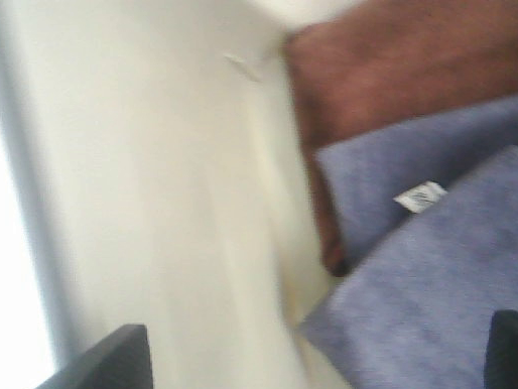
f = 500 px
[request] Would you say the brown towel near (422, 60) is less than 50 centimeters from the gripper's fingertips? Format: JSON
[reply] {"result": true}
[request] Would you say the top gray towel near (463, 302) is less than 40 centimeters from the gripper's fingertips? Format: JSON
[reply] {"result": true}
